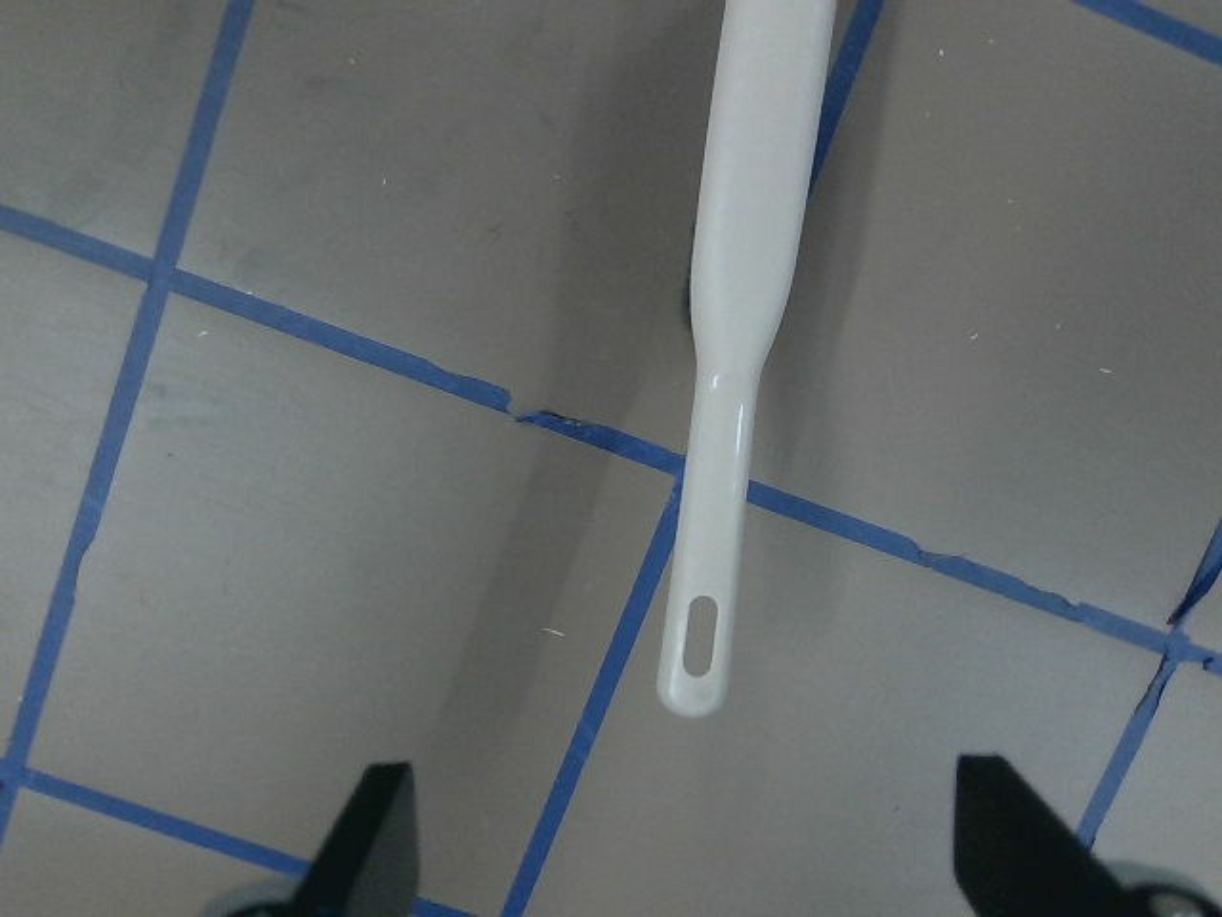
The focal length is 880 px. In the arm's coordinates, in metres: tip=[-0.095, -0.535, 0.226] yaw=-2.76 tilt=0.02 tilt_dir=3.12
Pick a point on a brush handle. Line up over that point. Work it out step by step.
Brush handle: pixel (701, 602)
Spot straight below the gripper: (634, 538)
Offset right in the image ≈ 0.021 m
Offset up in the image ≈ -0.007 m
Image right, in the arm's axes = (cos(yaw), sin(yaw)) = (cos(-2.76), sin(-2.76)) = (-0.928, -0.372)
Image up, in the arm's axes = (-sin(yaw), cos(yaw)) = (0.372, -0.928)
Move = offset right × image right + offset up × image up = 0.021 × (-0.928, -0.372) + (-0.007) × (0.372, -0.928) = (-0.022, -0.001) m
Goal = tip + move = (-0.095, -0.535) + (-0.022, -0.001) = (-0.117, -0.536) m
Distance to move = √((-0.022)² + (-0.001)²) = 0.022 m
Lined up already (within 0.02 m)? 0.022 ≥ 0.02, so no
